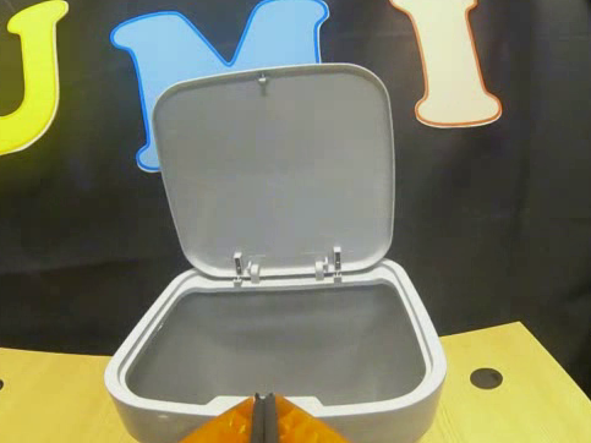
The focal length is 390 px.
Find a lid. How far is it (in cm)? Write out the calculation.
Location: (272, 134)
Opposite edges: (162, 179), (393, 163)
Size in the image = √((393 − 162)² + (179 − 163)²) = 232 px
Actual size ≈ 20.3 cm
Distance = focal length × actual size / size in the image = 390 × 20.3 / 232 = 34.1 cm
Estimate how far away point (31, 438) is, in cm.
42.4
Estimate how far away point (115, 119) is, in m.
0.57
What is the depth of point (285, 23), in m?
0.52
